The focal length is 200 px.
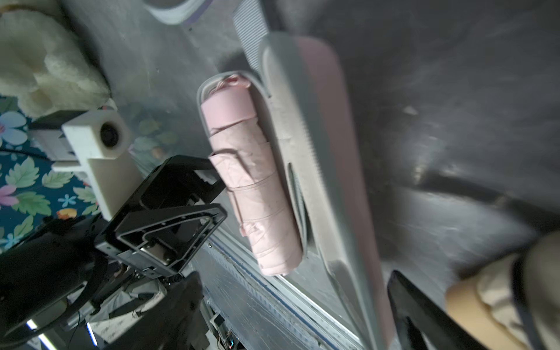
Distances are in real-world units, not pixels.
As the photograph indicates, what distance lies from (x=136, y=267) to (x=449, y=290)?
253mm

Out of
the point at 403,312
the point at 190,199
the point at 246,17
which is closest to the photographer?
the point at 403,312

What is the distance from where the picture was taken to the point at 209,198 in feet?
0.798

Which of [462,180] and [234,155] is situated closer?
[462,180]

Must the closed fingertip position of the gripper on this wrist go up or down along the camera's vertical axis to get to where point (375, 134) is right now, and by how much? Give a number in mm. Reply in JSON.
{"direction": "up", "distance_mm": 71}

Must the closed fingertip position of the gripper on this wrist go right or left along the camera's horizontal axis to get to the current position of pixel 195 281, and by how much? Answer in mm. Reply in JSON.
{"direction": "left", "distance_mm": 47}

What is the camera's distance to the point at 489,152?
93 millimetres

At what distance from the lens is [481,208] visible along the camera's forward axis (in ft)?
0.341

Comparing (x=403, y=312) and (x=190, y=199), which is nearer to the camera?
(x=403, y=312)

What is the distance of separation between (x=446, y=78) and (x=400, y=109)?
2.2 cm

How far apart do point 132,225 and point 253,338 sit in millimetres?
560

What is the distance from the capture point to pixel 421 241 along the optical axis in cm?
13.3

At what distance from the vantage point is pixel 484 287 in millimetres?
104

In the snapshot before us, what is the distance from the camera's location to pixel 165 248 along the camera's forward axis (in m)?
0.181

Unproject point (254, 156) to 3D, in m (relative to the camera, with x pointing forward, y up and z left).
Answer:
(0.162, 0.011, 0.028)

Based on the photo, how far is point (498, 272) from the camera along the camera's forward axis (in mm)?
100

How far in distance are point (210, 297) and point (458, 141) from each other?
0.851 m

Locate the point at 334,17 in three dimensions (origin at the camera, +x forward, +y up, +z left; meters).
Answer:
(0.107, 0.078, -0.024)

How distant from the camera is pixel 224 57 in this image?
0.556ft

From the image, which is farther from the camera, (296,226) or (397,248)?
(296,226)

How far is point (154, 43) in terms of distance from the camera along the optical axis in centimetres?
22.6

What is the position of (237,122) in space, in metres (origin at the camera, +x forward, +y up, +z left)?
(0.156, 0.036, 0.041)

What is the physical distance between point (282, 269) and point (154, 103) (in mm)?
297

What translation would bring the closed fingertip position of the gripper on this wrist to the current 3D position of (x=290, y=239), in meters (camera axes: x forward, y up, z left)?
(0.087, -0.010, -0.001)

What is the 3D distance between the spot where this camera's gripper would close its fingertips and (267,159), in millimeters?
96

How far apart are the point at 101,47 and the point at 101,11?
0.090 meters

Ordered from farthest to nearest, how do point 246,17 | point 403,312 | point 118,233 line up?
point 118,233 > point 246,17 > point 403,312
